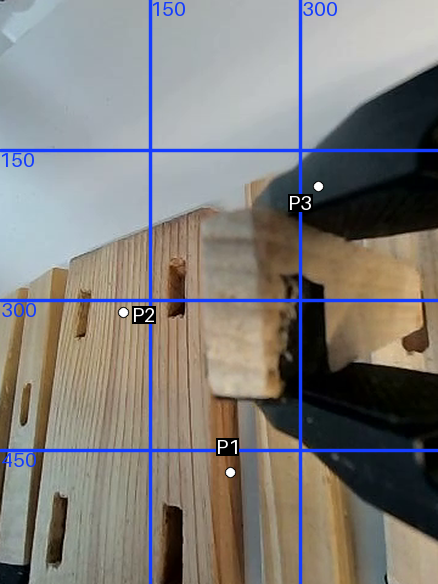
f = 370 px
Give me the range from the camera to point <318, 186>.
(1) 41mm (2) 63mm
2

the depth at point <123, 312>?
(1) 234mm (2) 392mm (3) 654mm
1

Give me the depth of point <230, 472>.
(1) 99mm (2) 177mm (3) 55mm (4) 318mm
2

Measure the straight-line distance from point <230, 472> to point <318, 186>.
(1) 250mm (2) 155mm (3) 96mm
2

